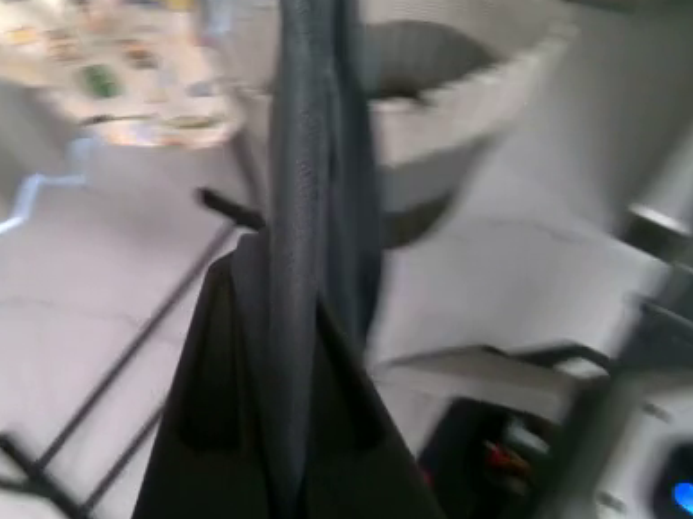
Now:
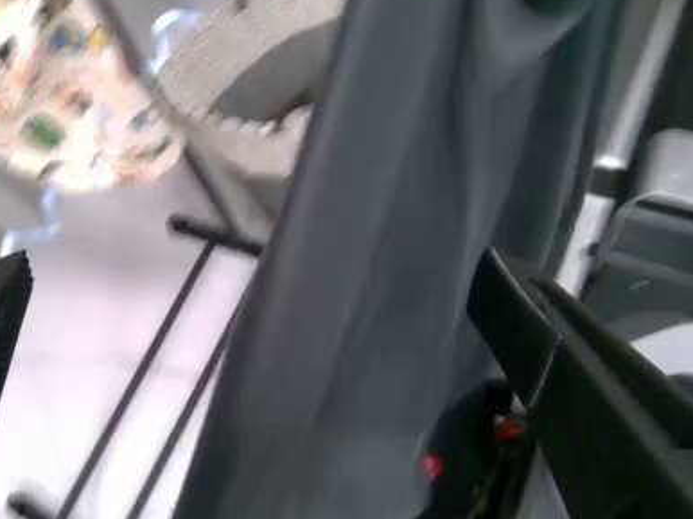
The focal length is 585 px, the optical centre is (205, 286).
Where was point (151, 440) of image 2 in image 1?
[143, 404]
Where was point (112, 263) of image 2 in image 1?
[132, 223]
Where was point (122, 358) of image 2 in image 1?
[130, 318]
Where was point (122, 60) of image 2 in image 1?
[198, 26]
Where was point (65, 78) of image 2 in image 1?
[137, 34]
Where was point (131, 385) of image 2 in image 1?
[134, 345]
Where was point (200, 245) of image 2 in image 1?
[224, 222]
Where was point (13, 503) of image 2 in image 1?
[0, 440]
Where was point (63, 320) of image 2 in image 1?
[75, 271]
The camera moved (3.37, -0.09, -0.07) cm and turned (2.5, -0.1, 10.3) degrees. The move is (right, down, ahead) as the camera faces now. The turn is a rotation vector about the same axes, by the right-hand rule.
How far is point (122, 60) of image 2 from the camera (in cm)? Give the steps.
In image 1: (198, 26)
Lens distortion: small
Corrected for the turn = (198, 26) rotated by (-2.5, 0.1, -10.3) degrees = (156, 61)
Parallax in x = 156 - 122 = 34 px
Pixels from centre = 156 - 205 = -49 px
Depth = (focal length * move right - pixels from centre * move ahead) / parallax = (585 * 3.37 - (-49) * (-0.07)) / 34 = (1971.45 - 3.43) / 34 = 1968.02 / 34 = 57.9 cm
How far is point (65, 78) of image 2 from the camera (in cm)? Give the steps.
In image 1: (137, 34)
Lens distortion: small
Corrected for the turn = (137, 34) rotated by (-2.5, 0.1, -10.3) degrees = (98, 79)
Parallax in x = 98 - 65 = 33 px
Pixels from centre = 98 - 205 = -107 px
Depth = (focal length * move right - pixels from centre * move ahead) / parallax = (585 * 3.37 - (-107) * (-0.07)) / 33 = (1971.45 - 7.49) / 33 = 1963.96 / 33 = 59.5 cm
